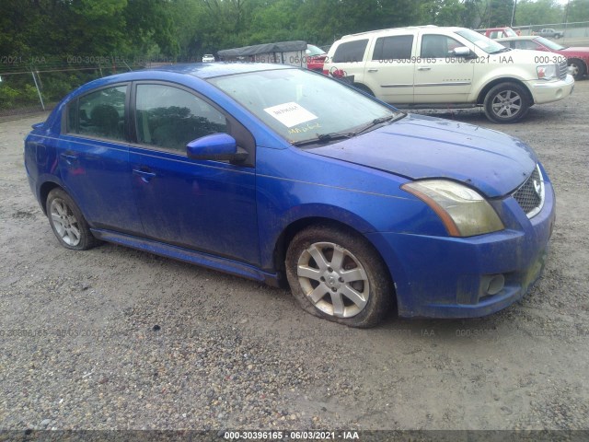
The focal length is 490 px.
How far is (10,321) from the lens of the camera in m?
3.62

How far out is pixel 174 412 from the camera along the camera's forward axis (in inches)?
100

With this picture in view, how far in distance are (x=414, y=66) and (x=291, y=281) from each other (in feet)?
25.2

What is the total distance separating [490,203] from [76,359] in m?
2.66

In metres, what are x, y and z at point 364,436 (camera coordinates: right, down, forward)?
(0.33, 1.02, 2.31)

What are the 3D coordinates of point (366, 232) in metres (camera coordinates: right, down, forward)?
(0.41, 0.07, 2.79)

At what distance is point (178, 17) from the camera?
1137 inches

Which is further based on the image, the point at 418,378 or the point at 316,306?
the point at 316,306

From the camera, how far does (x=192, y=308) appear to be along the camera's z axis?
11.7 ft

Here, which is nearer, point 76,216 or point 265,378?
point 265,378

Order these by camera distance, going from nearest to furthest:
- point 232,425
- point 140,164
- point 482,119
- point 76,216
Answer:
1. point 232,425
2. point 140,164
3. point 76,216
4. point 482,119

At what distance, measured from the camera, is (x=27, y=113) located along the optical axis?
59.6ft

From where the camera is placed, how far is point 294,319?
3.32 m

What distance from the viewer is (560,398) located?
2.41 meters

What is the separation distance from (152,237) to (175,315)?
79 centimetres

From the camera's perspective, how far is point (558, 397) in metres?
2.41

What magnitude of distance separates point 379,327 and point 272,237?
0.89 meters

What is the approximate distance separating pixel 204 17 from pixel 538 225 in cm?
5538

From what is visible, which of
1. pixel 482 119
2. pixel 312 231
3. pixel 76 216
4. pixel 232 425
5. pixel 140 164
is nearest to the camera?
pixel 232 425

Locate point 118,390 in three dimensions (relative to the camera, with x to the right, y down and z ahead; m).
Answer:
(-0.99, 0.96, 2.76)

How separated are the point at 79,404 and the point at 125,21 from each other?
23.8 meters

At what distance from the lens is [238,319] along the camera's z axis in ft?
11.1

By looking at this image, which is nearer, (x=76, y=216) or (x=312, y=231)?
(x=312, y=231)
